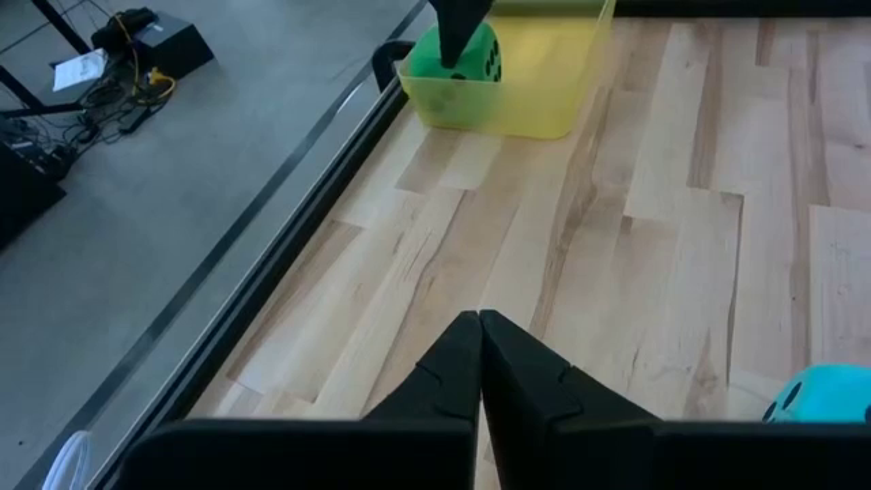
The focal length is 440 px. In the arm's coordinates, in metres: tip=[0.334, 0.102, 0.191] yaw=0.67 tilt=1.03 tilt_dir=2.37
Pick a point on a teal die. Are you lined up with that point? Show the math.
Teal die: at (826, 394)
Spot straight below the gripper: (528, 484)
Offset right in the picture ≈ 0.140 m
Offset up in the picture ≈ 0.018 m
Picture right, in the arm's axes = (cos(yaw), sin(yaw)) = (cos(0.67), sin(0.67)) = (0.784, 0.621)
Picture up, in the arm's axes = (-sin(yaw), cos(yaw)) = (-0.621, 0.784)
Move = offset right × picture right + offset up × picture up = 0.140 × (0.784, 0.621) + 0.018 × (-0.621, 0.784) = (0.099, 0.101) m
New position = tip + move = (0.334, 0.102) + (0.099, 0.101) = (0.433, 0.203) m
Distance to move = √(0.099² + 0.101²) = 0.141 m
Lined up (within 0.02 m)? 0.141 ≥ 0.02, so no
